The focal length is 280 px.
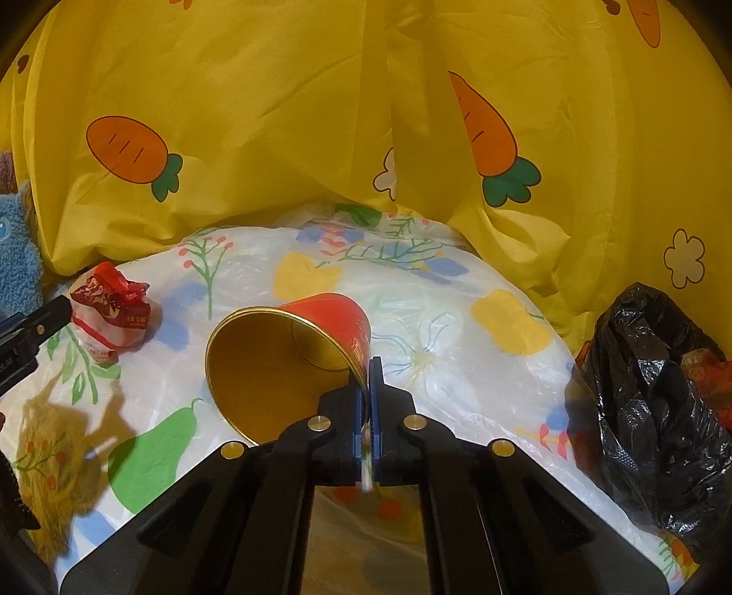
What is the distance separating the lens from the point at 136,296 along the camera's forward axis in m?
0.181

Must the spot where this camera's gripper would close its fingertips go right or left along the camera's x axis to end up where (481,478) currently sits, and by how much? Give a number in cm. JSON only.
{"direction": "right", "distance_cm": 3.2}

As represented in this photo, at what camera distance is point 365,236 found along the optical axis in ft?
1.049

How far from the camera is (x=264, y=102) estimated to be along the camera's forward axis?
0.196m

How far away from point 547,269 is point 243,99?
1.145ft

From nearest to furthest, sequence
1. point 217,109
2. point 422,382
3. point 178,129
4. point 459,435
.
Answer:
point 459,435, point 422,382, point 217,109, point 178,129

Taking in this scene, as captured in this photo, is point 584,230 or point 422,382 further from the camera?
point 584,230

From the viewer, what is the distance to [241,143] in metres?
0.222

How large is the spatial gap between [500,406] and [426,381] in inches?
2.12

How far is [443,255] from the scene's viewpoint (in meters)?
0.302

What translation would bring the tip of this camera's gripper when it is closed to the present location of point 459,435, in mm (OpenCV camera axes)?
(55, 44, 18)

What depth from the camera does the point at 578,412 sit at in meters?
0.151

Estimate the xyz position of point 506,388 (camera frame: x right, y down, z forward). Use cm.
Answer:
(9.9, 6.2, 17.2)

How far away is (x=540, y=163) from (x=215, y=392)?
30.6 cm

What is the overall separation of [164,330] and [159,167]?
214 millimetres

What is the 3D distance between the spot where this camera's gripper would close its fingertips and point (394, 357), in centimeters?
6.2

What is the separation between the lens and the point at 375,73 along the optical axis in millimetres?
206

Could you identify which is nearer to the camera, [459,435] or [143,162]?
[459,435]

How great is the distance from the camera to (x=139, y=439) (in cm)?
12.3

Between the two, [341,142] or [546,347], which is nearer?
[546,347]

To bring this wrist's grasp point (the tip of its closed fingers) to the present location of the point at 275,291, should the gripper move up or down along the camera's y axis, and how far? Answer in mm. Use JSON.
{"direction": "up", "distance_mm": 44}

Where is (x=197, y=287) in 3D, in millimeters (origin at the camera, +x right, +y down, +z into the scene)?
(-153, -11, 229)

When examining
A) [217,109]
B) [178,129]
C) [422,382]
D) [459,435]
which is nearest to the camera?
[459,435]

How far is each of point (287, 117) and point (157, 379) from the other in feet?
0.804

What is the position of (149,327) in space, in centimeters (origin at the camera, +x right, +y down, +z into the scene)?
(-19.0, 2.5, 19.7)

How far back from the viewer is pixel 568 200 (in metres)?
0.224

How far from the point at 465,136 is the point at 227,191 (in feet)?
0.874
